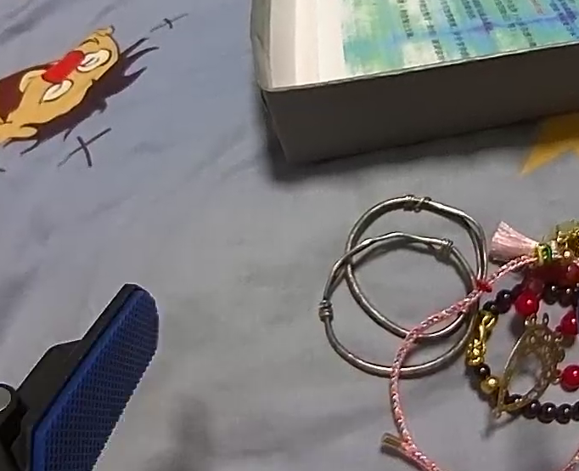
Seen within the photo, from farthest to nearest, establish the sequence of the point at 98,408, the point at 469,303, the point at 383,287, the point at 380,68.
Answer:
1. the point at 380,68
2. the point at 383,287
3. the point at 469,303
4. the point at 98,408

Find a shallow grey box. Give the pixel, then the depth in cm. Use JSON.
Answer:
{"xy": [574, 89], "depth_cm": 15.8}

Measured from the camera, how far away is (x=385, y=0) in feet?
0.764

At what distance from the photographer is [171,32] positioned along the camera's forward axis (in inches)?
9.99

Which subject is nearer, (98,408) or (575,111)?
(98,408)

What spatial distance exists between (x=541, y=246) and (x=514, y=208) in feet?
0.075

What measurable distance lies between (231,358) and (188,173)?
72 millimetres

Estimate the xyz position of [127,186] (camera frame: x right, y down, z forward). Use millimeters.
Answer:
(-63, -17, 196)

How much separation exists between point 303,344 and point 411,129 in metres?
0.081

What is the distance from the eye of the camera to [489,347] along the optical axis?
0.158m

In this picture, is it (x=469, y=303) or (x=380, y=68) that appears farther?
(x=380, y=68)

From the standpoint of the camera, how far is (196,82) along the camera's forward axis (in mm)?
226

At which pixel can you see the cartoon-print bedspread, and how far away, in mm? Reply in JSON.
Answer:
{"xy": [115, 225], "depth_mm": 189}

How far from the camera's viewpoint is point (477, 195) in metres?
0.171

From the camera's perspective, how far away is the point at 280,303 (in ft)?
0.558

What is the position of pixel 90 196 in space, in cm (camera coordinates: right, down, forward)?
(-7.9, -1.3, 19.8)

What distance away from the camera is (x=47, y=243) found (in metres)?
0.191

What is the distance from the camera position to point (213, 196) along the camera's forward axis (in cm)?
19.0

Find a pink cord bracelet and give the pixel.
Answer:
(413, 449)

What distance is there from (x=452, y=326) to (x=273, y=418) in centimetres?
6.4
